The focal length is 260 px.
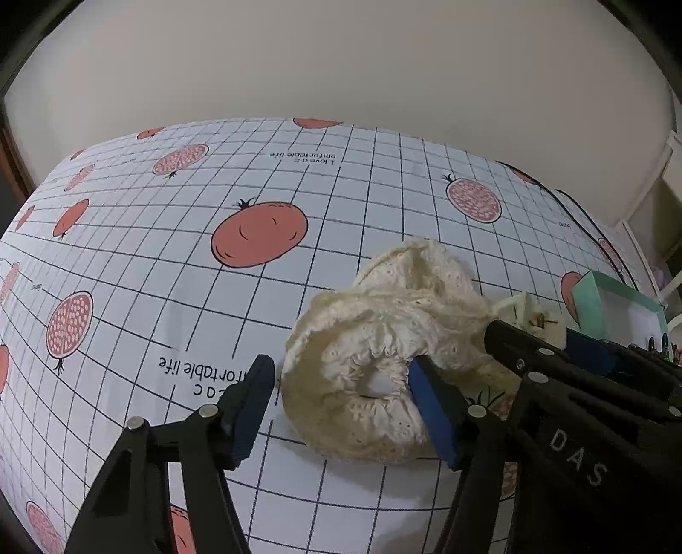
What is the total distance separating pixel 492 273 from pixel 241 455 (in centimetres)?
19.4

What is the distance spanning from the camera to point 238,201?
195 mm

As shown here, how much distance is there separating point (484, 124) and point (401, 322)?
38.2cm

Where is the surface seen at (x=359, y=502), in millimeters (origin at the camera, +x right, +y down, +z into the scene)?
(9, 101, 97)

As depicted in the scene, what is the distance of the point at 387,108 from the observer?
11.99 inches

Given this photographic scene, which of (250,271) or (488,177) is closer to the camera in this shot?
(250,271)

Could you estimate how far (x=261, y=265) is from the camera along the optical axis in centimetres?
16.3

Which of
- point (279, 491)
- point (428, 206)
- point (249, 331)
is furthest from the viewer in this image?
point (428, 206)

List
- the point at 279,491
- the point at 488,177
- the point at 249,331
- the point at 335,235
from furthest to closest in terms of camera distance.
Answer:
the point at 488,177, the point at 335,235, the point at 249,331, the point at 279,491

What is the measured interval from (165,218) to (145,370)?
13.1 cm

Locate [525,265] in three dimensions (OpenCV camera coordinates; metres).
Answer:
(0.160, -0.025, 0.185)

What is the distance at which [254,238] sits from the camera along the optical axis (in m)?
0.175

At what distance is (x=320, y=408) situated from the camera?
0.103 meters

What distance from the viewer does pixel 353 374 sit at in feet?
0.347

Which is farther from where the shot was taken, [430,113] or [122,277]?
[430,113]

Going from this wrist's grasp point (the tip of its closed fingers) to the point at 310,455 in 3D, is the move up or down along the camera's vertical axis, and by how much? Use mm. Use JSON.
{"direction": "down", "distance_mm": 43}

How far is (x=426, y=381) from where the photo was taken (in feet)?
0.286

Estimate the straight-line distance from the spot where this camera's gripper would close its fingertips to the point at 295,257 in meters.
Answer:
0.075

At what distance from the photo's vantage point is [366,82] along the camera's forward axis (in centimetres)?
27.7

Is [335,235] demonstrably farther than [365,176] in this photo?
No

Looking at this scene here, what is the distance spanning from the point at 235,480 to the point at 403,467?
8.4 centimetres

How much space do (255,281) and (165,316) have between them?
0.211 feet

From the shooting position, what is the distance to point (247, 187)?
205mm

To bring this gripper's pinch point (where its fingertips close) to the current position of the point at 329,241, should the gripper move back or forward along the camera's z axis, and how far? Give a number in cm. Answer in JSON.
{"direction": "forward", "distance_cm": 4.7}

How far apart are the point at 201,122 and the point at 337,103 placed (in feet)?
0.668

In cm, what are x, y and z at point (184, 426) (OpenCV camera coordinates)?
(-4.8, 4.1, 6.3)

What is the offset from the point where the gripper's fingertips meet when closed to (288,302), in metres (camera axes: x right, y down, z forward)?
(-0.031, -0.029, 0.020)
